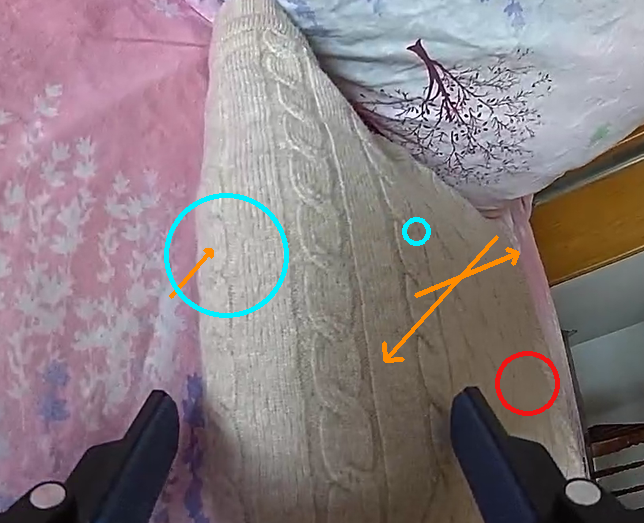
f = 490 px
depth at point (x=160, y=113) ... 166 mm
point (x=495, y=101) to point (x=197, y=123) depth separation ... 81 mm
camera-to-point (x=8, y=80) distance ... 119 mm
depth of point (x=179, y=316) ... 145 mm
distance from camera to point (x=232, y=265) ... 132 mm
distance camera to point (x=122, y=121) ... 151 mm
